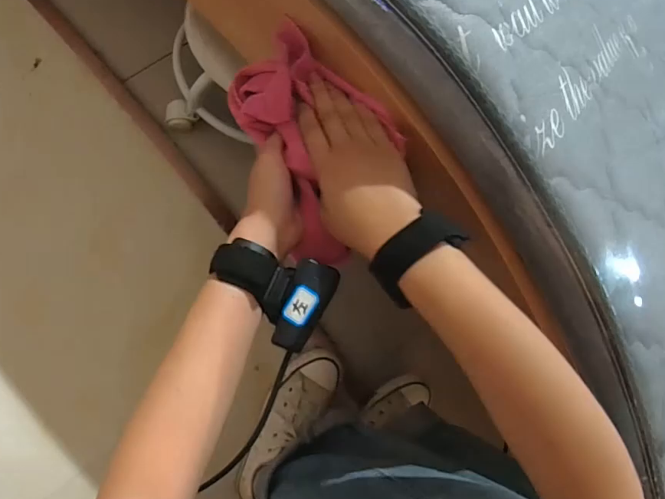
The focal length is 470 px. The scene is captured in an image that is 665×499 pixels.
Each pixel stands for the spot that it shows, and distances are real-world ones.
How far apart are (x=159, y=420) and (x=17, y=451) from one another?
1.392ft

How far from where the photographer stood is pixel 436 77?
1.062 feet

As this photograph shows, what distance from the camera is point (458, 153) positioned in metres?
0.353

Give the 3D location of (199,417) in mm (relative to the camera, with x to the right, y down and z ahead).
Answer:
(-83, 109, 283)

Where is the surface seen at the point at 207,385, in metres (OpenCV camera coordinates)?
(-0.081, 0.089, 0.294)

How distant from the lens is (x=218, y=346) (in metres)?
0.308

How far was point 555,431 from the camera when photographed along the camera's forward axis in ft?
0.786

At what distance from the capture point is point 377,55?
0.345 m

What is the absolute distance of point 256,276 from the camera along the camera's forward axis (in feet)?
1.140

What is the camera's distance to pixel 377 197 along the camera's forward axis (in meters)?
0.322

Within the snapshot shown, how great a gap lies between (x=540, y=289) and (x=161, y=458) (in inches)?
12.37

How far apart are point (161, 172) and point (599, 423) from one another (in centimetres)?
61.6

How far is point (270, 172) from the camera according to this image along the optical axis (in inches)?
14.54

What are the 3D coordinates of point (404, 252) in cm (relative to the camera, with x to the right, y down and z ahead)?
(4.7, 0.1, 30.7)

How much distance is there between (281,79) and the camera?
0.355 meters
